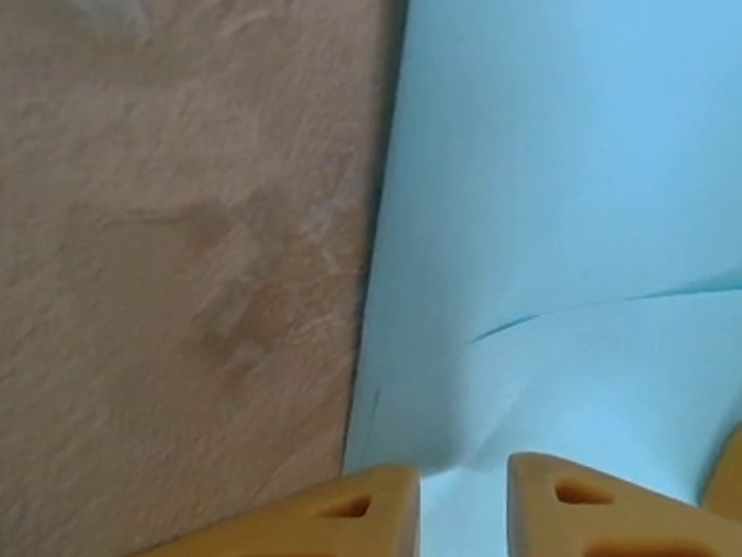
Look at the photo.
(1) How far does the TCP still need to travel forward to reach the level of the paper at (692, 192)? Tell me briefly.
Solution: 30 mm from the fingertips.
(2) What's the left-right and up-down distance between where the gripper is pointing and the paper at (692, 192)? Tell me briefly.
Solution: Just 32 mm to the right and 23 mm up.
